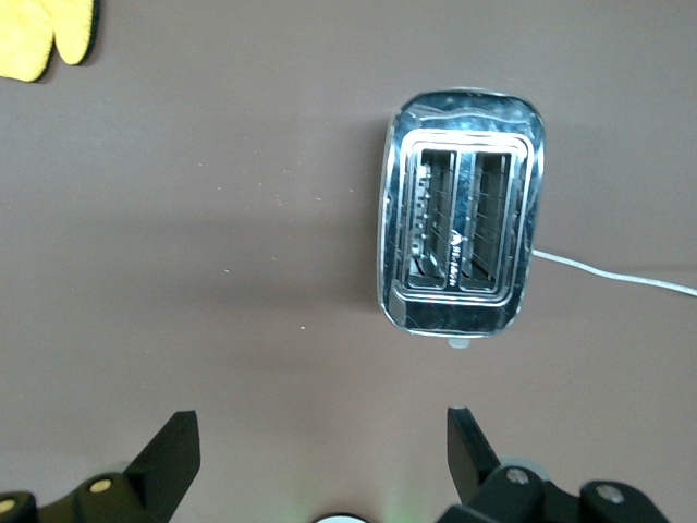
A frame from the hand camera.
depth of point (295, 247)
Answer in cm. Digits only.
61.8

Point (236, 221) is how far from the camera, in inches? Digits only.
24.2

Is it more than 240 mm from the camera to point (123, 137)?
yep

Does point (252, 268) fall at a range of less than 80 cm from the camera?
yep

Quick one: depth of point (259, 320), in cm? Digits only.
64.6

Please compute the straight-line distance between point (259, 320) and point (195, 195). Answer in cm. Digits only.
20.8

